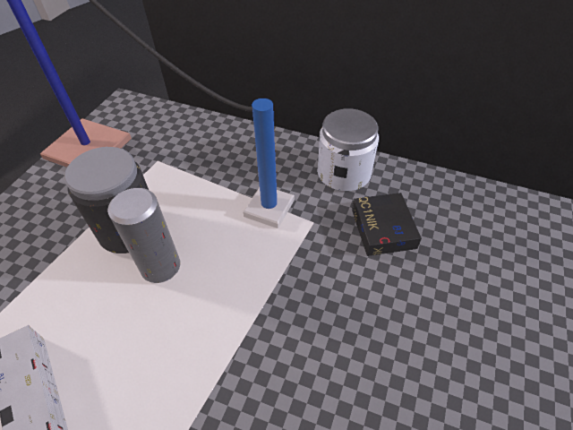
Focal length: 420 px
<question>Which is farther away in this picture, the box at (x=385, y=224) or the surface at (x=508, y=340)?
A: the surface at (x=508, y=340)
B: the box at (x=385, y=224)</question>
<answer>B</answer>
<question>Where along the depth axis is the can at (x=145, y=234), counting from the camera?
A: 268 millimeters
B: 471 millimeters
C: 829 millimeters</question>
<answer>B</answer>
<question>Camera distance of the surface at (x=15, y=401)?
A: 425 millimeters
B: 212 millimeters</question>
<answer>A</answer>
